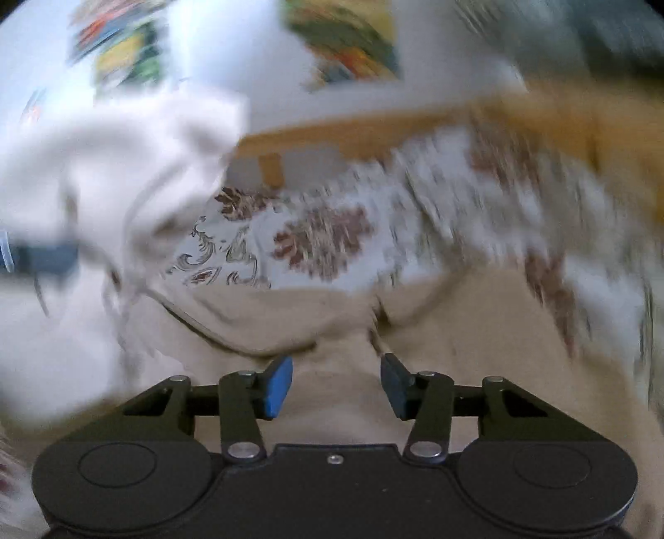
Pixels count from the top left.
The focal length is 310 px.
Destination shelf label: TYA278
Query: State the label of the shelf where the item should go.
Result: The item should go to the shelf labelled TYA278.
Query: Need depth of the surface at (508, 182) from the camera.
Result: around 0.396 m
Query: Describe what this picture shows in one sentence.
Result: A black gripper with two blue-tipped fingers faces rumpled beige, white and floral-patterned fabrics, with a wooden frame and colourful pictures on the wall behind.
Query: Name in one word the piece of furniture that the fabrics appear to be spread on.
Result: Bed
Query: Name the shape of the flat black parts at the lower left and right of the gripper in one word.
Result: Round
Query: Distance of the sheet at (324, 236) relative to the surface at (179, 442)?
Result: around 0.409 m
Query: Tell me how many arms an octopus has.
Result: An octopus has eight arms.
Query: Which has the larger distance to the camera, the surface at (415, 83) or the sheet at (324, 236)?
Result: the surface at (415, 83)
